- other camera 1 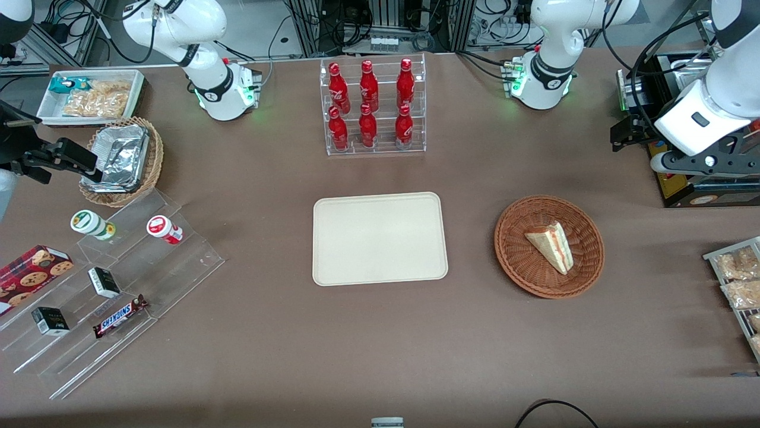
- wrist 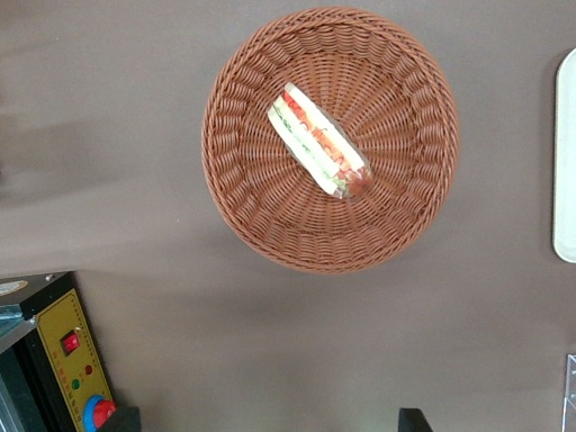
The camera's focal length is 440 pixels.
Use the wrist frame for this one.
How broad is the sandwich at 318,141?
5.4 cm
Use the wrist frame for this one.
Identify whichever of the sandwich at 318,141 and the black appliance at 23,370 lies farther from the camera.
the black appliance
